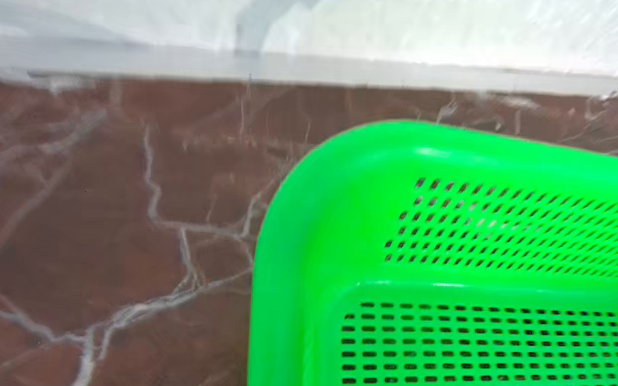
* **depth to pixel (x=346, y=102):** 320 mm
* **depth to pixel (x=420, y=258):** 246 mm
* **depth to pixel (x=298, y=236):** 171 mm
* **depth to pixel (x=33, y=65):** 299 mm
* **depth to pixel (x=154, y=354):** 235 mm
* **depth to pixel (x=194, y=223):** 267 mm
